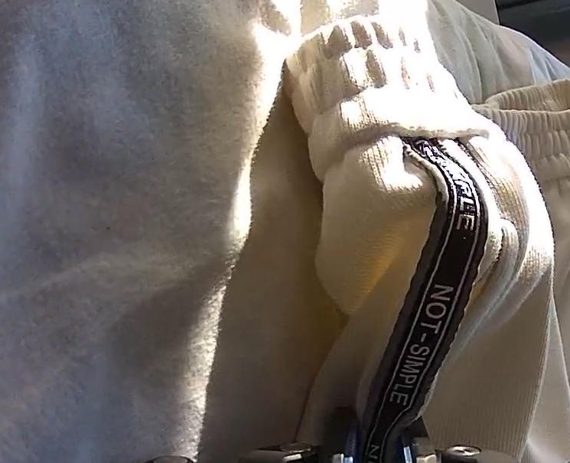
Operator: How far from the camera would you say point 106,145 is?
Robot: 10.6 centimetres
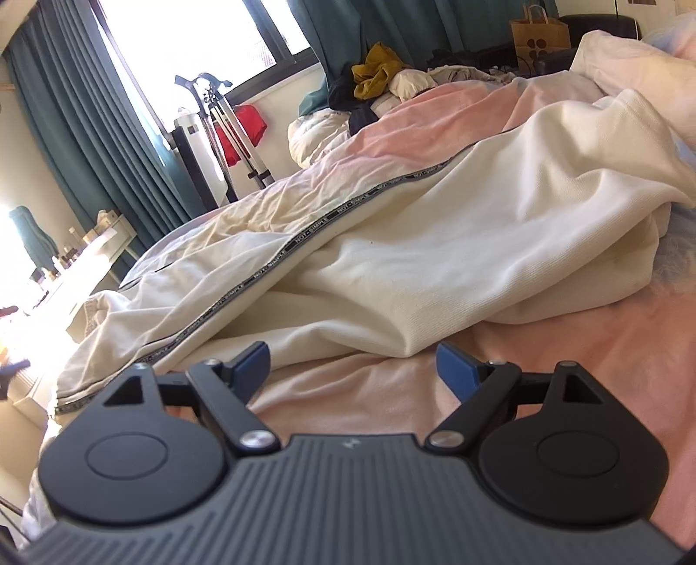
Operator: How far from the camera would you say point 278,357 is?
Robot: 25.5 centimetres
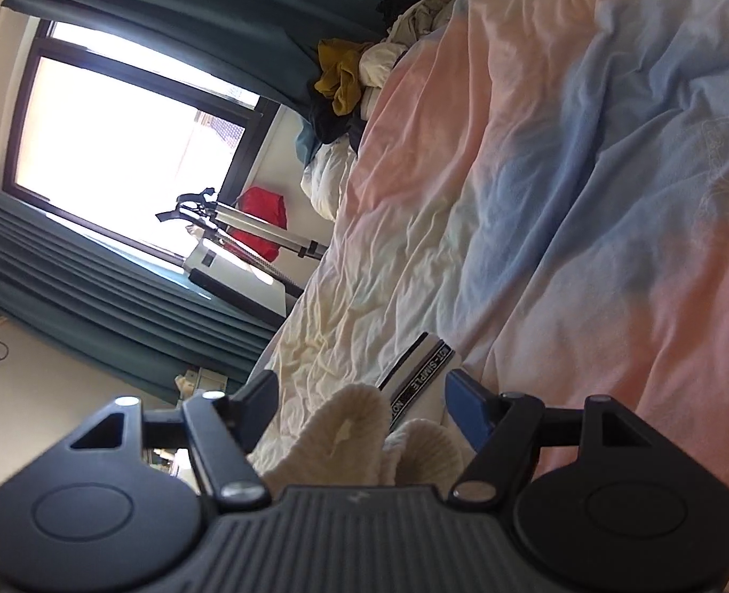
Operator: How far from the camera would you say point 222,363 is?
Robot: 207.9 centimetres
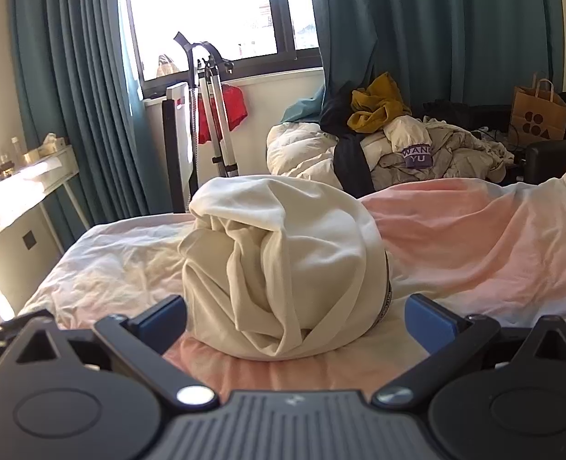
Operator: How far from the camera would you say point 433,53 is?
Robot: 140.9 centimetres
